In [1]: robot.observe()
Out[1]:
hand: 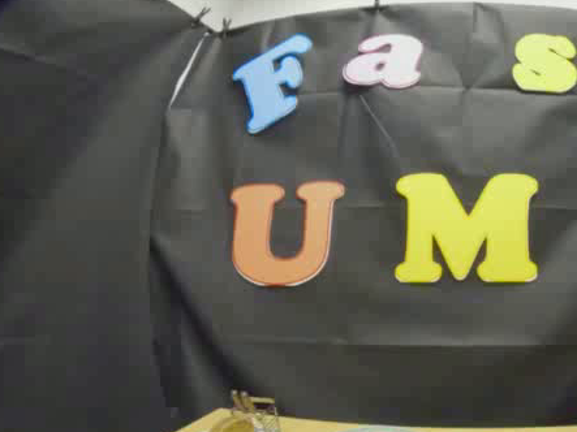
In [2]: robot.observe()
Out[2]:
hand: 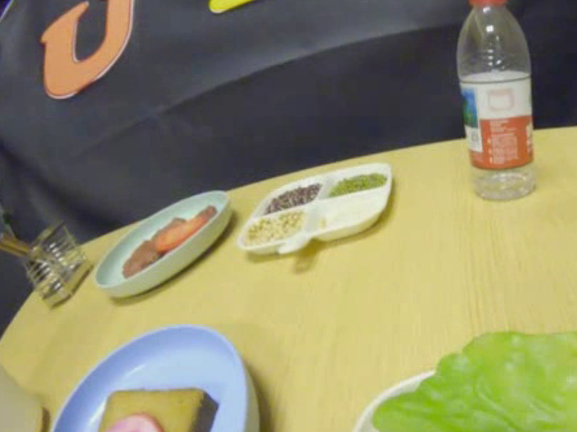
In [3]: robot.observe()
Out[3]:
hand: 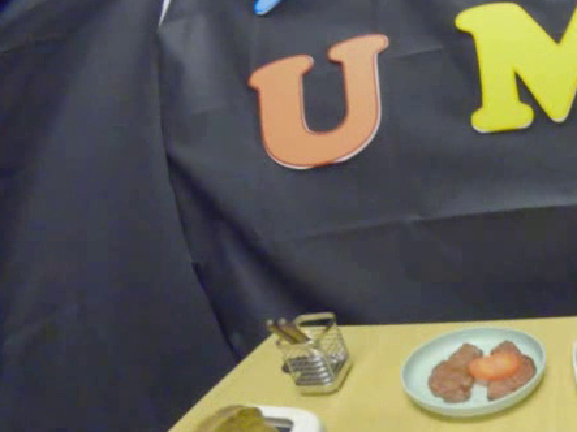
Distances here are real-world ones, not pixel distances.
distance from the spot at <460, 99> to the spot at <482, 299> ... 472 millimetres
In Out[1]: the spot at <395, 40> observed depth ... 1231 millimetres
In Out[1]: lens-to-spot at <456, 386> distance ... 888 millimetres
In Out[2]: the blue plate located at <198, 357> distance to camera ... 289 millimetres
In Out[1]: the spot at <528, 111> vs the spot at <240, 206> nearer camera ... the spot at <528, 111>
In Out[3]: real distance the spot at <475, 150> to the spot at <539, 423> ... 579 millimetres
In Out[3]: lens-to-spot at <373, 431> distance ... 457 millimetres
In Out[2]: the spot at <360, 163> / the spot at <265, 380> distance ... 412 millimetres
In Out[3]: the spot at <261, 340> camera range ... 1071 millimetres
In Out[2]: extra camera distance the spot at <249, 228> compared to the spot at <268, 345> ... 183 millimetres
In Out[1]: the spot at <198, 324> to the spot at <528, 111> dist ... 1148 millimetres
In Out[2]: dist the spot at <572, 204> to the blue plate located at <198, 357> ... 348 millimetres
